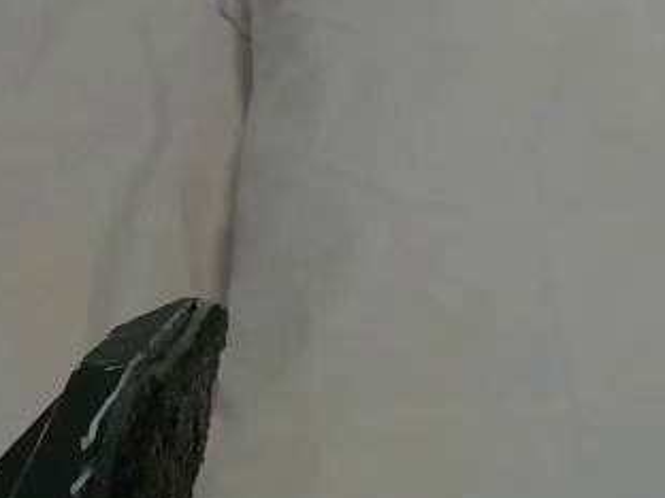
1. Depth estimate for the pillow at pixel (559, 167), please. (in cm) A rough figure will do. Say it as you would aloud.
Thirty-three centimetres.
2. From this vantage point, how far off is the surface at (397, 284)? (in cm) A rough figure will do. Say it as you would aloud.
Thirty-two centimetres.
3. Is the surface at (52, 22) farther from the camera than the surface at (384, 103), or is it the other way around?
The surface at (52, 22).
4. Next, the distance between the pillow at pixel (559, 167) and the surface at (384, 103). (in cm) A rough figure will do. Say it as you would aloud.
Eight centimetres.
